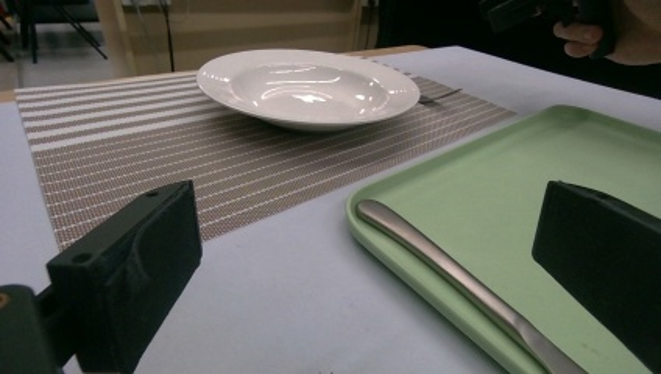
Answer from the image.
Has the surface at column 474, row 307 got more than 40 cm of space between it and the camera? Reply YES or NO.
NO.
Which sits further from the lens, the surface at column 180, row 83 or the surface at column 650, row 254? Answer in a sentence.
The surface at column 180, row 83 sits farther back.
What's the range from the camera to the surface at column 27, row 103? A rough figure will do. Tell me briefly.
Estimated at 31 cm.
